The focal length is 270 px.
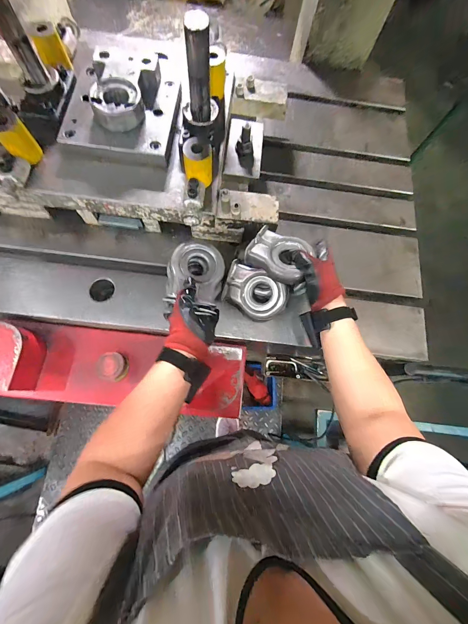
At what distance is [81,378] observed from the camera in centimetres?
57.2

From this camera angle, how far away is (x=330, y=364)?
1.409ft

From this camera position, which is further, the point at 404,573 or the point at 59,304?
the point at 59,304

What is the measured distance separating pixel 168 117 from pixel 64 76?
22.9 cm

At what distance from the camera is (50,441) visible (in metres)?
1.323

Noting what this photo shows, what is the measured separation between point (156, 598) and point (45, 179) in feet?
2.094

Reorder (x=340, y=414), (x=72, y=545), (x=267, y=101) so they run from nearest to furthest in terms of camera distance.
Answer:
(x=72, y=545) → (x=340, y=414) → (x=267, y=101)

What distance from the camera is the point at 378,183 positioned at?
69.8 centimetres

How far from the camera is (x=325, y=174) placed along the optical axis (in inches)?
27.31

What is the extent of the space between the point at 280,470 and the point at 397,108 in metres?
0.937

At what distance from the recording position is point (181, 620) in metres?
0.151

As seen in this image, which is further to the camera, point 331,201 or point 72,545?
point 331,201

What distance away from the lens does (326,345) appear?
44.3 centimetres

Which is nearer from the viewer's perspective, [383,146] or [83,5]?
[383,146]

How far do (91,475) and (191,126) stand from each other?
0.593 meters

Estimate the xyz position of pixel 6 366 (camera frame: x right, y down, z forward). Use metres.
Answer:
(-0.411, 0.098, 0.491)

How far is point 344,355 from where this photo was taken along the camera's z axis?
41.9 centimetres

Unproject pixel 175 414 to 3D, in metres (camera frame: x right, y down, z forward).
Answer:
(-0.081, 0.142, 0.378)

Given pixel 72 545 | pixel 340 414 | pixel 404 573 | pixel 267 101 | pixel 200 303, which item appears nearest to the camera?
pixel 404 573

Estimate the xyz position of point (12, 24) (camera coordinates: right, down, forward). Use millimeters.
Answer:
(-361, -470, 443)

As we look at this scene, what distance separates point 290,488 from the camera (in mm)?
251

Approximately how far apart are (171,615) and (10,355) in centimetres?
52.0

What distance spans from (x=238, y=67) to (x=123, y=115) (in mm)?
480
